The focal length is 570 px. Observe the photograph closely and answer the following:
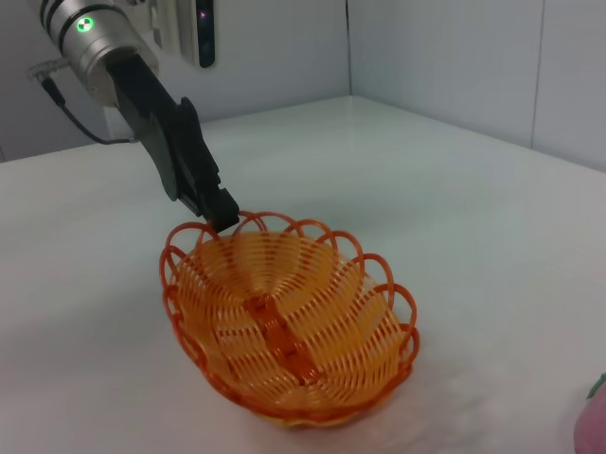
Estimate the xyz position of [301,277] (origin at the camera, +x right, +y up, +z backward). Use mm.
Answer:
(-5, -34, -389)

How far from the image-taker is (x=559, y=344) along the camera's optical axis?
33.6 cm

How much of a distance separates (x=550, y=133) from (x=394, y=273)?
32.1 centimetres

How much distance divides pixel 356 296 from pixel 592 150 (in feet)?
1.21

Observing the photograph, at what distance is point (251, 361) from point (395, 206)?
0.824 feet

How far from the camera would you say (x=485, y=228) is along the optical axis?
0.48 metres

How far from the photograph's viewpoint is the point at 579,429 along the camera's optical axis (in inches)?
9.78

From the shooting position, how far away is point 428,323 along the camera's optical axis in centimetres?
36.6

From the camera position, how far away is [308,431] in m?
0.29

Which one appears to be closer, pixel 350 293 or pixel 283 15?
pixel 350 293

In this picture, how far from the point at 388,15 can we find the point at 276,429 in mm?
710

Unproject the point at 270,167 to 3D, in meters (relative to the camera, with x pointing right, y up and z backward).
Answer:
(-0.046, 0.071, -0.670)

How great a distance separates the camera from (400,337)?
0.32m

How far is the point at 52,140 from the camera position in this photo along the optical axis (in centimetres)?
121.2

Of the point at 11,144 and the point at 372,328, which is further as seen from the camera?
the point at 11,144

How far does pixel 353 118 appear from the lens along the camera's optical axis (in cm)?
84.5

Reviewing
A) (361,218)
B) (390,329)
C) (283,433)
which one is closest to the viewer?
(283,433)
